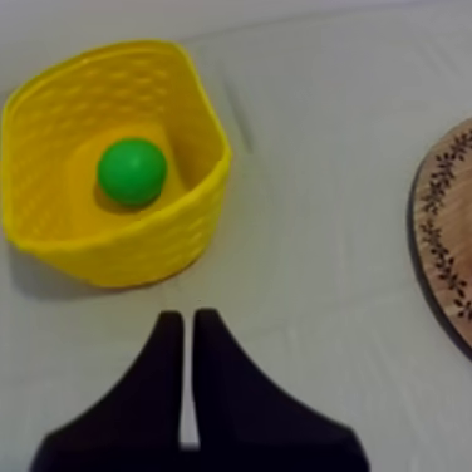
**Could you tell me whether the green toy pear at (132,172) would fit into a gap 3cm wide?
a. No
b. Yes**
a

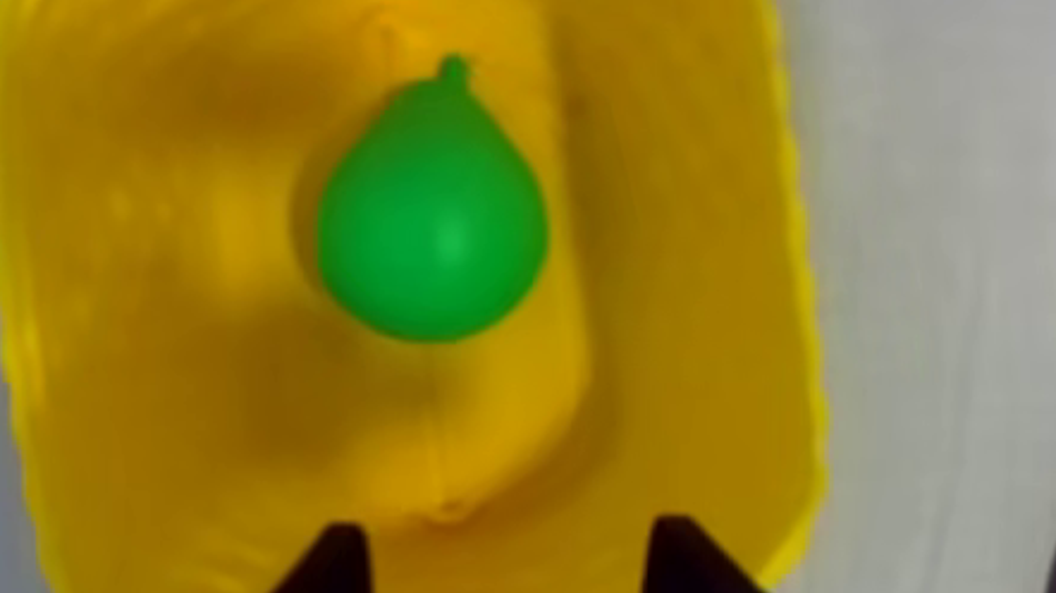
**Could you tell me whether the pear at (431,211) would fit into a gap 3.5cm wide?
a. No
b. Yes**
a

